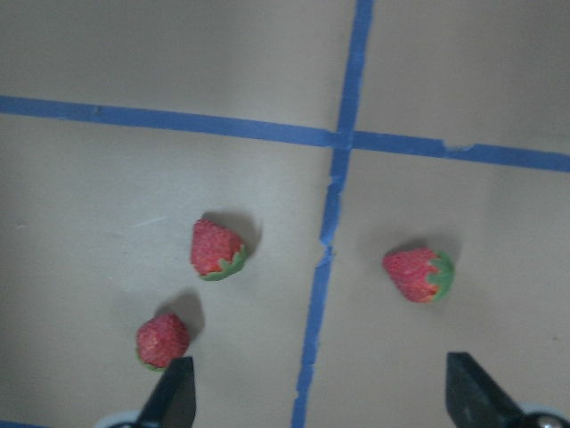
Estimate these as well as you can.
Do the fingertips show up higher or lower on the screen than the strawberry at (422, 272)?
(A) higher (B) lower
B
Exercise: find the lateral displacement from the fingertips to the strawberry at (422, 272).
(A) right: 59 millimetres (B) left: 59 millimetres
A
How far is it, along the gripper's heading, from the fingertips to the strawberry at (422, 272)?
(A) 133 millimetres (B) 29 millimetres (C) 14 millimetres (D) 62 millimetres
D
